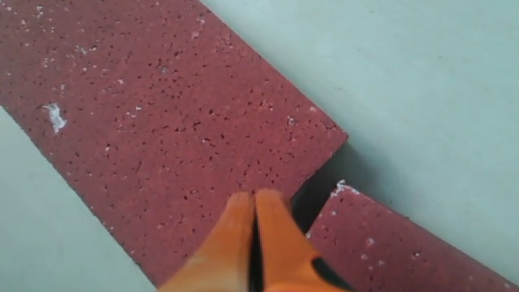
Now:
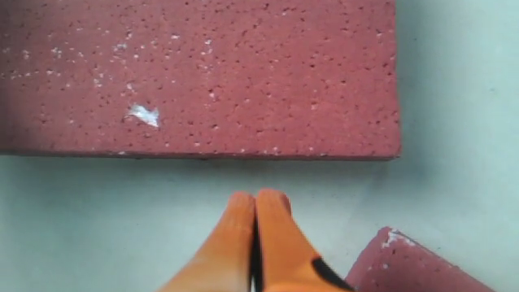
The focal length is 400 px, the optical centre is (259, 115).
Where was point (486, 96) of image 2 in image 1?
[434, 62]
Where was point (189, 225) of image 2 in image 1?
hidden
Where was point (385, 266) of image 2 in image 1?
[333, 213]
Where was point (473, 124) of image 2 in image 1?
[422, 88]
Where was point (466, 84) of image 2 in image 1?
[416, 51]
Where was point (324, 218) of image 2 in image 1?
hidden
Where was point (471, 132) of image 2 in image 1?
[420, 96]
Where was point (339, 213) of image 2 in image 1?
hidden
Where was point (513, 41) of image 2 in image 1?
[460, 10]
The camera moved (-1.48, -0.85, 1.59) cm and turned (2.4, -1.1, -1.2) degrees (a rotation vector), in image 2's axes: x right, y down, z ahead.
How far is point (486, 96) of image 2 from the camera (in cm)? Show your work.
In image 1: (434, 62)
Lens distortion: small
With the camera's turn undone = (434, 62) rotated by (-2.4, 1.1, 1.2) degrees = (443, 82)
Shift in x = 443 - 486 = -43 px
Pixels from centre = 443 - 259 = 184 px
Depth = (focal length * move right - pixels from centre * move ahead) / shift = (400 * (-1.48) - 184 * 1.59) / (-43) = (-592 - 292.56) / (-43) = -884.56 / (-43) = 20.6 cm
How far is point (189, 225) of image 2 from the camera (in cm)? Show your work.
In image 1: hidden, so can't triangulate
Depth: about 23.7 cm
